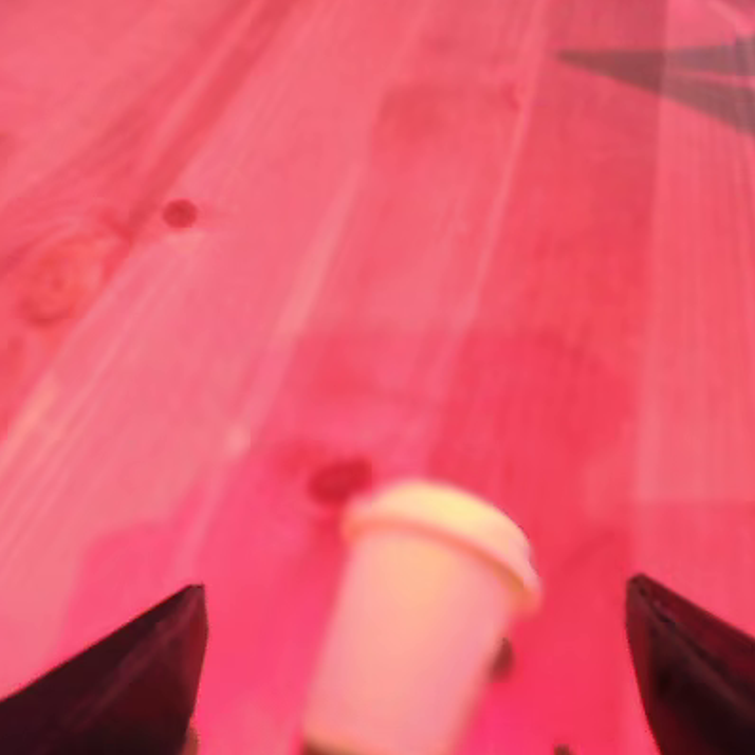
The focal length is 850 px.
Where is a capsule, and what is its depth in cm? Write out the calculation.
Location: (420, 638)
Endpoints: (323, 639), (494, 674)
Span in the image = sqrt((494 - 323)**2 + (674 - 639)**2) = 175 px
Real span ~ 3.0 cm
Depth = focal length * real span / span in the image = 850 * 3.0 / 175 = 14.6 cm
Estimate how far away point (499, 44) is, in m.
0.319
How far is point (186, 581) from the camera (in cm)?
17.0
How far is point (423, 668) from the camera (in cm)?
13.6
